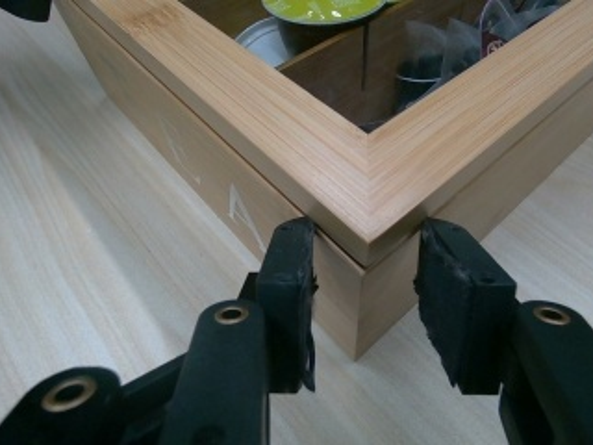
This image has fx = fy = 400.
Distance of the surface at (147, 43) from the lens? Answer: 12.4 cm.
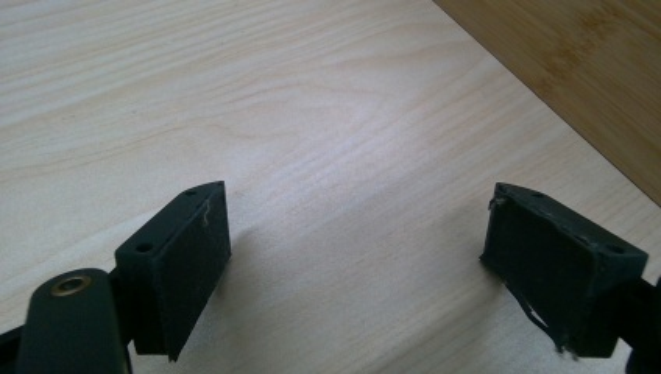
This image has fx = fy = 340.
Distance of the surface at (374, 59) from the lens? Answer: 14.1 cm.
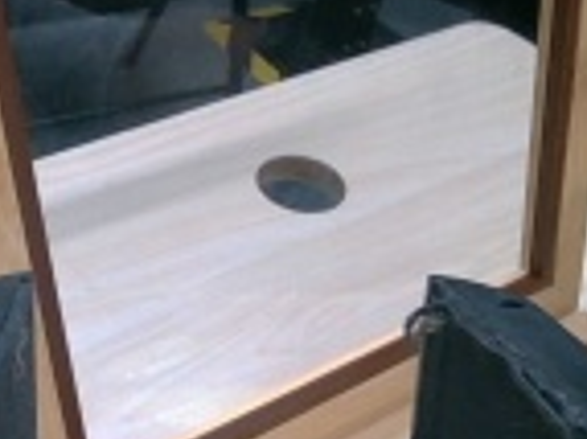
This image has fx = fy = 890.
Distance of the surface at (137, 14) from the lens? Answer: 20.4 cm.
